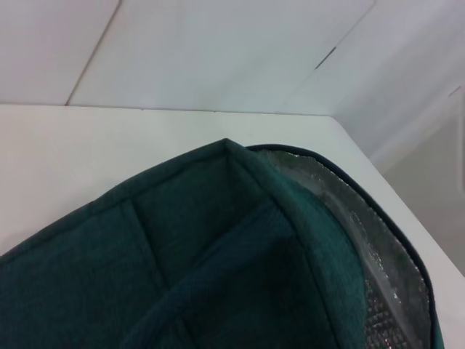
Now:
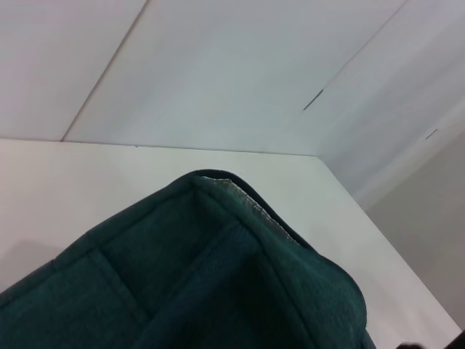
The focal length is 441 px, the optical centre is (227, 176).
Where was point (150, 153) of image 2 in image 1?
[157, 116]
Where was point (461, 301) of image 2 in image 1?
out of view
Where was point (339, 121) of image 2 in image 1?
[353, 80]
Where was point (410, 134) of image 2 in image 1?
[430, 93]
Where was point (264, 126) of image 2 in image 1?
[273, 87]
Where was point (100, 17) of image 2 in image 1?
out of view
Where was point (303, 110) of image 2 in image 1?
[314, 69]
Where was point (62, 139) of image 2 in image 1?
[66, 103]
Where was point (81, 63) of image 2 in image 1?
[80, 25]
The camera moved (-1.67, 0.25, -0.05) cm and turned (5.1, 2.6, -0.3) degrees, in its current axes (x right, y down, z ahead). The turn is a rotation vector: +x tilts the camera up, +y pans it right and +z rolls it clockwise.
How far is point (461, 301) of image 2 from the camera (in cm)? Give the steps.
Match in image 1: out of view, so can't triangulate
Depth ≈ 155.6 cm
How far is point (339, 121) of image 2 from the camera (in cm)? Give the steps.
Match in image 1: (353, 80)
Lens distortion: small
Without the rotation = (353, 80) rotated by (-5.1, -2.6, 0.3) degrees = (330, 122)
Parallax in x = 330 - 339 = -9 px, too small to triangulate
Depth ≈ 81.4 cm
